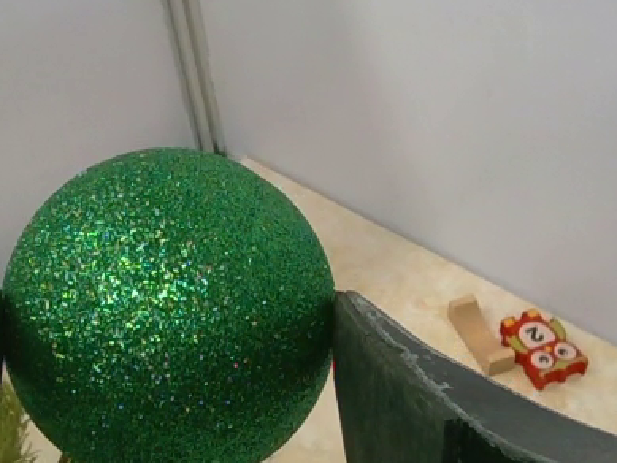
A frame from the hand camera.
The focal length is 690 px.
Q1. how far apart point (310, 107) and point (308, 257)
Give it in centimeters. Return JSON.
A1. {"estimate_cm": 66}

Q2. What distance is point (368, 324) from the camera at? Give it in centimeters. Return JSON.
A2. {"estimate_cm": 12}

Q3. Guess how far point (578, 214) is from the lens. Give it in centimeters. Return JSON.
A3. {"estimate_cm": 63}

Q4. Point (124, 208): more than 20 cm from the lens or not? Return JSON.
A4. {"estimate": false}

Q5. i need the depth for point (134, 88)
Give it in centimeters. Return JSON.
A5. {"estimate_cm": 81}

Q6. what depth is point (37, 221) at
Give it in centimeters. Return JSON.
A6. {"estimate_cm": 14}

